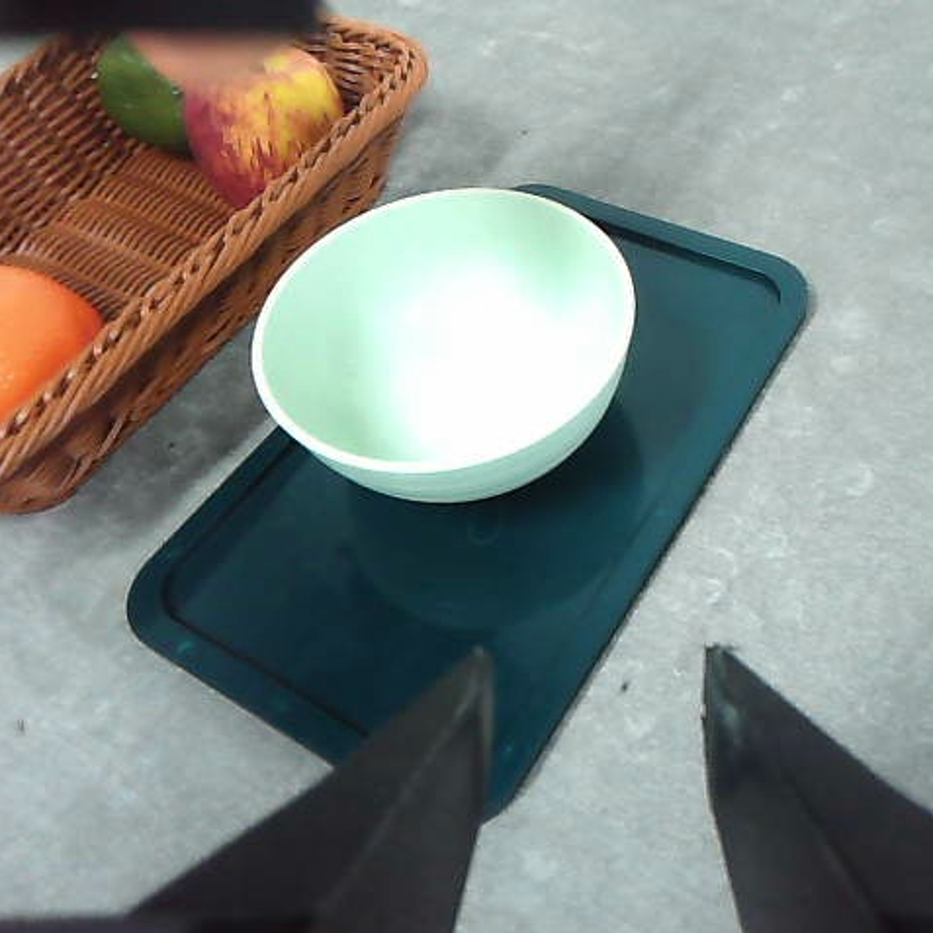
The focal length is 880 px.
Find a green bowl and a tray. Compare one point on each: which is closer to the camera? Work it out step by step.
Green bowl: at (441, 347), depth ~ 35.5 cm
Tray: at (317, 597), depth ~ 31.3 cm
Compare the depths: 31.3 < 35.5
Closer to the camera: tray
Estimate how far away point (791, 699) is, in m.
0.284
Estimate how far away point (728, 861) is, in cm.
10.9
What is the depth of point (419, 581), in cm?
31.4
